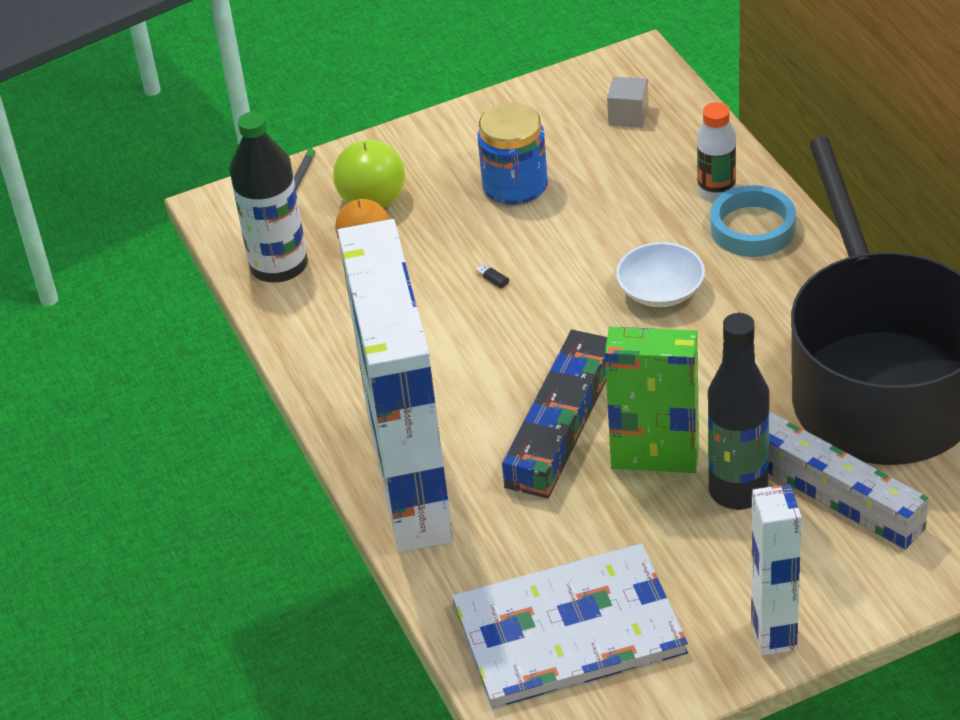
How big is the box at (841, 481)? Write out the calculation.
Real size ≈ 17.6 cm
Edges: (769, 441), (925, 528)
Apparent size = sqrt((925 - 769)^2 + (528 - 441)^2) = 179 px
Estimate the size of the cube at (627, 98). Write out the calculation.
Real size ≈ 5.8 cm
Edges: (626, 126), (629, 78)
Apparent size = sqrt((629 - 626)^2 + (126 - 78)^2) = 48 px
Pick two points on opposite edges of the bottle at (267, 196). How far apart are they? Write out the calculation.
Real size ≈ 6.8 cm
Edges: (236, 202), (295, 191)
Apparent size = sqrt((295 - 236)^2 + (202 - 191)^2) = 60 px
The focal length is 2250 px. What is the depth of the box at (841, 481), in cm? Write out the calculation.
Depth = focal length * real size / apparent size = 2250 * 17.6 / 179 = 221.2 cm
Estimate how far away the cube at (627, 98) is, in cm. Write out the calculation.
Depth = focal length * real size / apparent size = 2250 * 5.8 / 48 = 271.9 cm
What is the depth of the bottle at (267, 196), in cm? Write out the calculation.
Depth = focal length * real size / apparent size = 2250 * 6.8 / 60 = 255.0 cm
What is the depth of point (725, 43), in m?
3.886
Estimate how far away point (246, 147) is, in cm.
245.4
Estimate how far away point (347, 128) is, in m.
3.799
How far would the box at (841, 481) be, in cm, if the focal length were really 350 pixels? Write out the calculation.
Depth = focal length * real size / apparent size = 350 * 17.6 / 179 = 34.4 cm
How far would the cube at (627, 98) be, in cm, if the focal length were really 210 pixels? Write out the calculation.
Depth = focal length * real size / apparent size = 210 * 5.8 / 48 = 25.4 cm
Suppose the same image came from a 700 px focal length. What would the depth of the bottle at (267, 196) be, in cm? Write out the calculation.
Depth = focal length * real size / apparent size = 700 * 6.8 / 60 = 79.3 cm
